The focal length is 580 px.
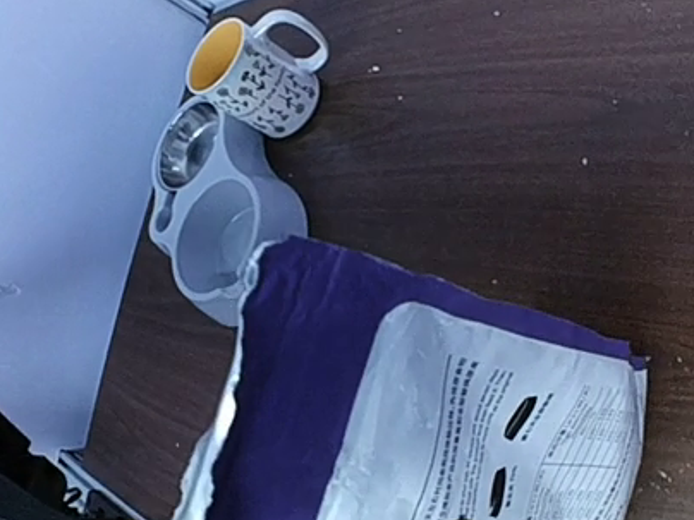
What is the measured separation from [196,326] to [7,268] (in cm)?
28.9

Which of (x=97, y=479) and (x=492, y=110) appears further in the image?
(x=97, y=479)

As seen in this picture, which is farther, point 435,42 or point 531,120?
point 435,42

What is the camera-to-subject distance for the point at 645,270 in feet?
1.18

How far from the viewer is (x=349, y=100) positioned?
1.915 ft

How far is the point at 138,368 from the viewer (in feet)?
2.24

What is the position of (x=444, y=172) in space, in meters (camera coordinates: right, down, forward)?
(0.082, -0.073, 0.484)

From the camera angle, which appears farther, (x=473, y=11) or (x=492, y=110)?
(x=473, y=11)

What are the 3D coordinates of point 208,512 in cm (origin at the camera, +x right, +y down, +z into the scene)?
(-3.0, 5.6, 11.9)

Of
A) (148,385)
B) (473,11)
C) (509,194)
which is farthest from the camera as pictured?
(148,385)

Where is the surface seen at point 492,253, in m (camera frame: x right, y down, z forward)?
(0.111, -0.005, 0.436)

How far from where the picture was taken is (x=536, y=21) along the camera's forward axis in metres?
0.46

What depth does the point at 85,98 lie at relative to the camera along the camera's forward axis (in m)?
0.75

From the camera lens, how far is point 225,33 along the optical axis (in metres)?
0.56

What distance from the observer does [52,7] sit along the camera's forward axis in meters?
0.69

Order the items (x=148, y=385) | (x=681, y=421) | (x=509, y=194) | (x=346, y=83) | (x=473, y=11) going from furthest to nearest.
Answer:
(x=148, y=385) → (x=346, y=83) → (x=473, y=11) → (x=509, y=194) → (x=681, y=421)

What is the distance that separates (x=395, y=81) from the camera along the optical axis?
0.55 metres

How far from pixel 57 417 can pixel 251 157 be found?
472 mm

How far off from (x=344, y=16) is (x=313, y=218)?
24.9 centimetres

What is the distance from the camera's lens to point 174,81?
862 mm

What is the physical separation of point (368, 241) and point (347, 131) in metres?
0.13

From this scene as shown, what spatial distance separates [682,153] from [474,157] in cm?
17.2

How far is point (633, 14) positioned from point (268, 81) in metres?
0.34
